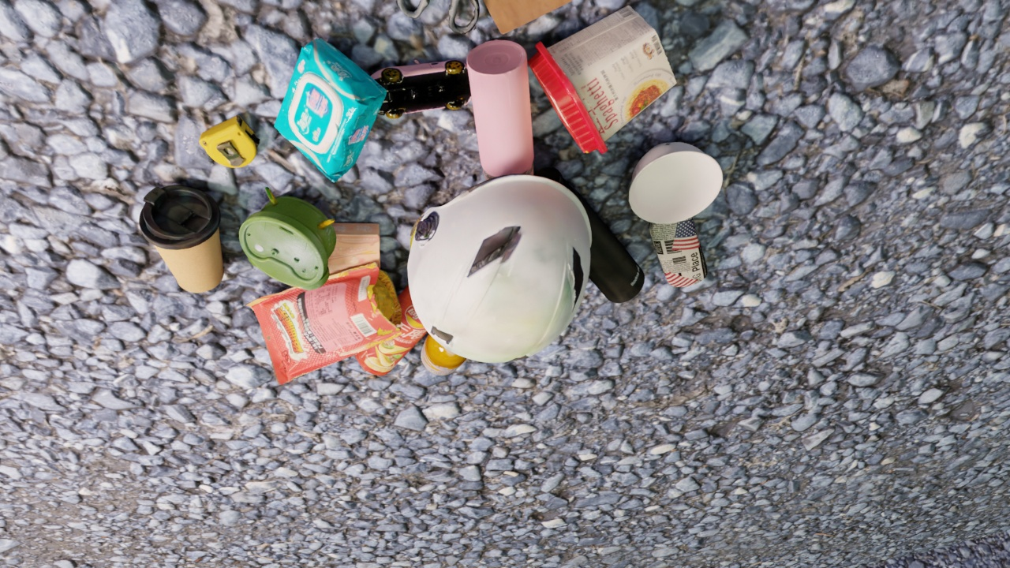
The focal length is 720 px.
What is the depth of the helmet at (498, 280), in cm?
87.4
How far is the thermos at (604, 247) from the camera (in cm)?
99.4
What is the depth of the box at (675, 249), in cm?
105.5
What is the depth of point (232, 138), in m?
0.832
